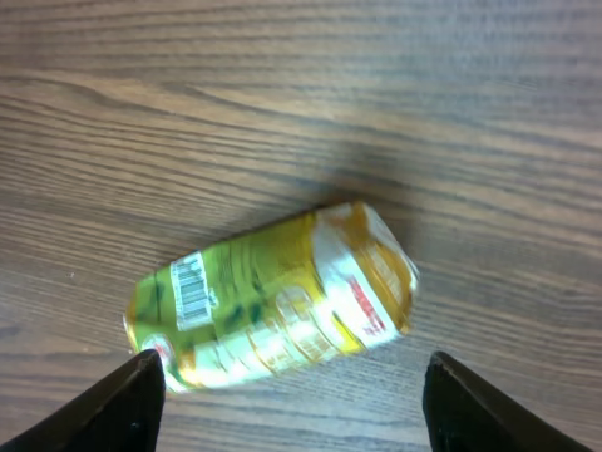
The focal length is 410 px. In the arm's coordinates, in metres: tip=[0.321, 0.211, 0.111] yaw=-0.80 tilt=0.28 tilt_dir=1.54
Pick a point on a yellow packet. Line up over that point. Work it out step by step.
Yellow packet: pixel (289, 296)
Where the gripper would land: (326, 275)
Gap right in the image ≈ -0.014 m
Gap up in the image ≈ -0.010 m
Image right, in the arm's axes = (cos(yaw), sin(yaw)) = (cos(-0.80), sin(-0.80)) = (0.697, -0.717)
Image up, in the arm's axes = (-sin(yaw), cos(yaw)) = (0.717, 0.697)
Move = gap right * image right + gap up * image up = -0.014 * (0.697, -0.717) + (-0.010) * (0.717, 0.697) = (-0.017, 0.003) m
Goal = tip + move = (0.321, 0.211) + (-0.017, 0.003) = (0.304, 0.214) m
Length of the move = sqrt((-0.017)^2 + 0.003^2) = 0.017 m
Lined up to begin with (within 0.02 m)? 0.017 < 0.02, so yes
